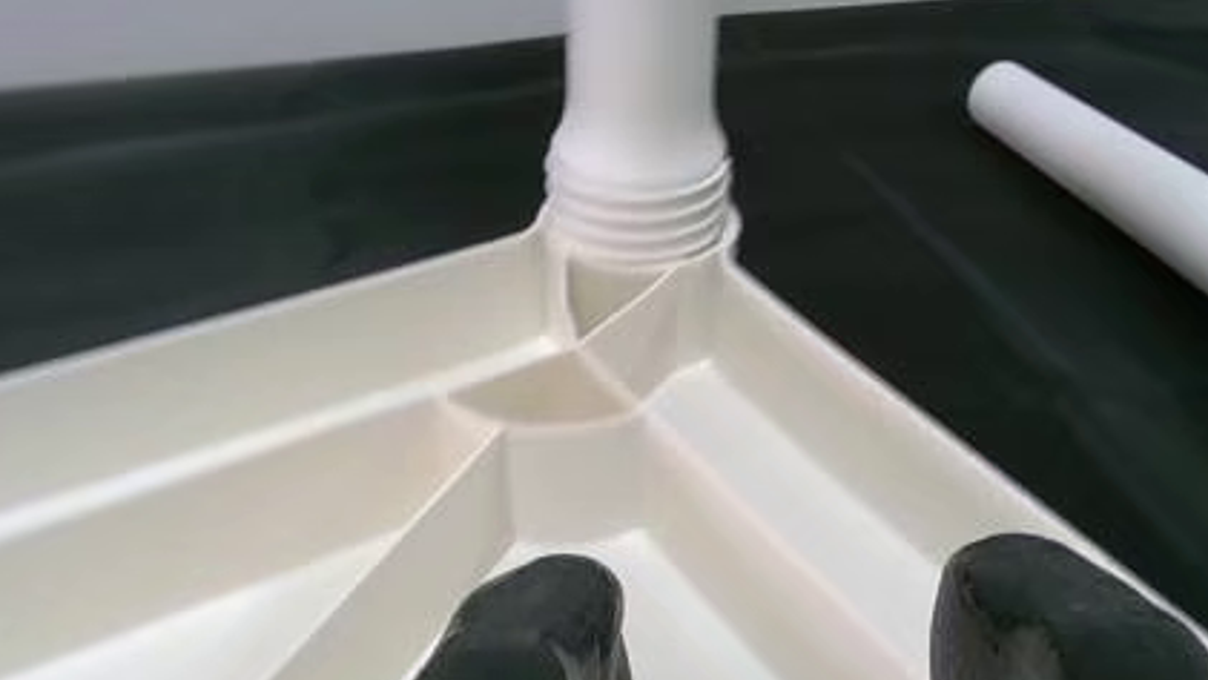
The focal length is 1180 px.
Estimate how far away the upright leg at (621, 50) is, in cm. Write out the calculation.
Real size ≈ 3.4 cm
Endpoints: (566, 50), (715, 50)
Size in pixels = 715 − 566 = 149 px
Depth = focal length × real size ÷ size in pixels = 1180 × 3.4 ÷ 149 = 26.9 cm
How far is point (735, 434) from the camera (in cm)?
29.0
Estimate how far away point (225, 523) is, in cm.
24.0
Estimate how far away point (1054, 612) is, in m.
0.081
